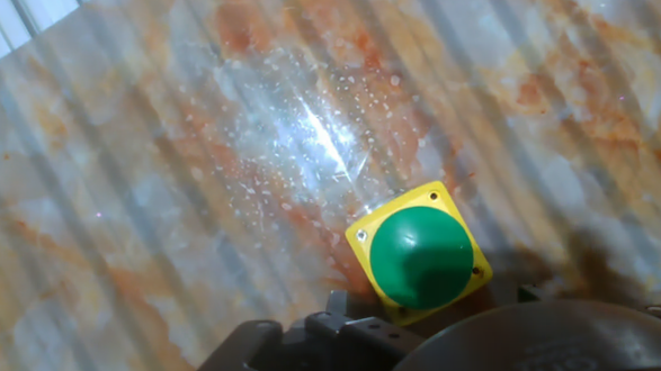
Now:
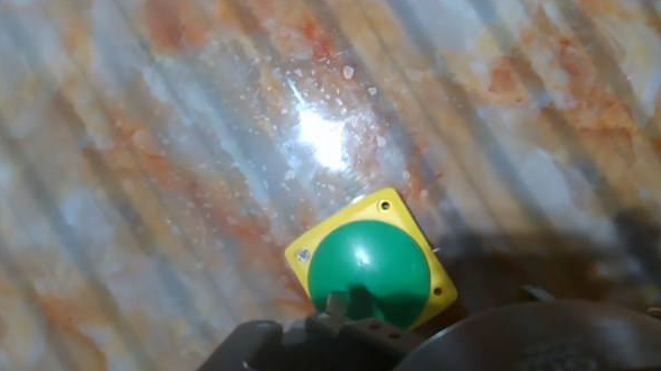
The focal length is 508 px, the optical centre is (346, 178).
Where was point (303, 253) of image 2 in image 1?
[361, 234]
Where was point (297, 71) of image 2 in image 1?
[350, 78]
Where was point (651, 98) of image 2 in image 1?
[655, 115]
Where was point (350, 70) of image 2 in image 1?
[397, 79]
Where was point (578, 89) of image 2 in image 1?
[594, 104]
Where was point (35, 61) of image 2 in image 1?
[115, 58]
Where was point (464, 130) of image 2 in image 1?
[494, 136]
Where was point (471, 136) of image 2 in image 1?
[500, 141]
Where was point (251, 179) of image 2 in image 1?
[305, 171]
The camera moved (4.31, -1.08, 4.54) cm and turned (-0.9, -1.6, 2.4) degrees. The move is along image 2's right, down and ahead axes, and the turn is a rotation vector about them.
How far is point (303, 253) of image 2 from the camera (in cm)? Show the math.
In image 1: (361, 234)
Lens distortion: small
With the camera's turn undone = (361, 234) rotated by (0.9, 1.6, -2.4) degrees = (377, 225)
Disparity in x = 377 − 303 = 74 px
Pixels from centre = 377 − 346 = 31 px
Depth = (focal length × move right − pixels from centre × move ahead) ÷ disparity = (508 × 4.31 − 31 × 4.54) ÷ 74 = (2189.48 − 140.74) ÷ 74 = 2048.74 ÷ 74 = 27.7 cm
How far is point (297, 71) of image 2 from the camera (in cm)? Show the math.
In image 1: (350, 78)
Lens distortion: small
With the camera's turn undone = (350, 78) rotated by (0.9, 1.6, -2.4) degrees = (360, 69)
Disparity in x = 360 − 297 = 63 px
Pixels from centre = 360 − 346 = 14 px
Depth = (focal length × move right − pixels from centre × move ahead) ÷ disparity = (508 × 4.31 − 14 × 4.54) ÷ 63 = (2189.48 − 63.56) ÷ 63 = 2125.92 ÷ 63 = 33.7 cm
